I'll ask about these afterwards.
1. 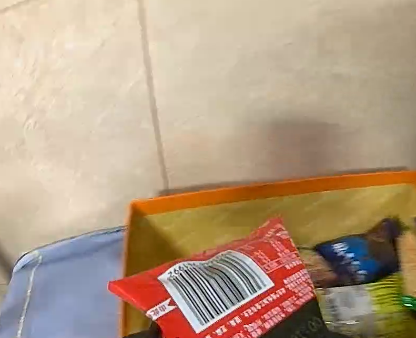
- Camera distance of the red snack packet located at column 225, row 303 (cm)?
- 9.3 centimetres.
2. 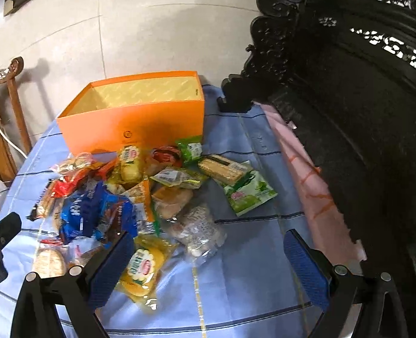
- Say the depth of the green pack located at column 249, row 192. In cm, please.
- 31.3 centimetres.
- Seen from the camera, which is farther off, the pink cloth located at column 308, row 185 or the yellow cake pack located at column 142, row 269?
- The pink cloth.
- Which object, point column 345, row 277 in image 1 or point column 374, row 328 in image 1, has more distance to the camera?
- Point column 345, row 277 in image 1.
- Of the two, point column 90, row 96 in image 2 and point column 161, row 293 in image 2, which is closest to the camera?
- Point column 161, row 293 in image 2.
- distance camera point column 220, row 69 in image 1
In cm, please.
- 29.4 centimetres.
